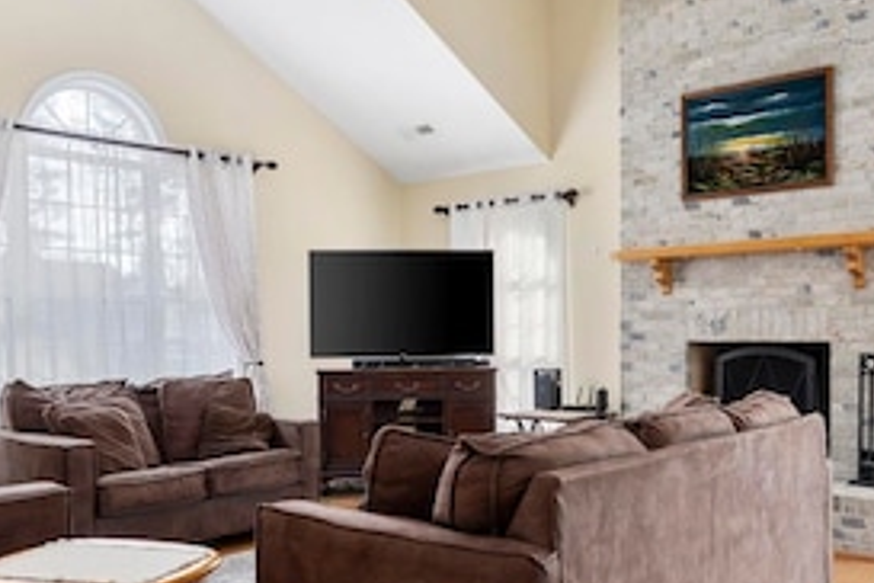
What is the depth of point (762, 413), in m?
3.520
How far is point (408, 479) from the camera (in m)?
2.738
